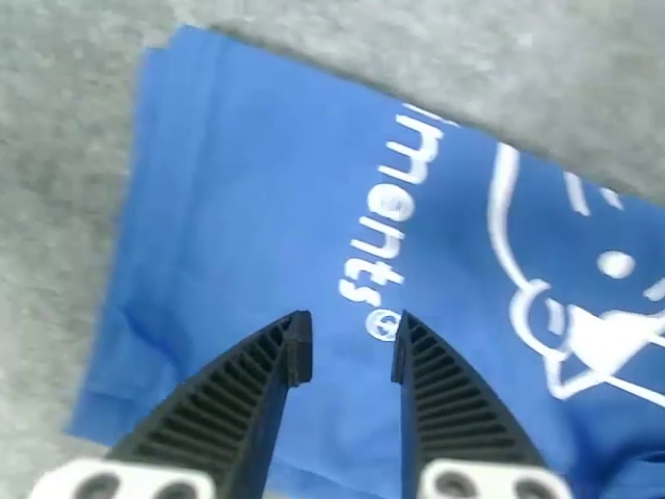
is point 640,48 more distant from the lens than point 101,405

no

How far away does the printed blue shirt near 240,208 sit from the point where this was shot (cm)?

17.2

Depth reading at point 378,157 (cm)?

16.6

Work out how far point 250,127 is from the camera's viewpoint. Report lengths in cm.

16.7

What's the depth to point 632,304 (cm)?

16.8

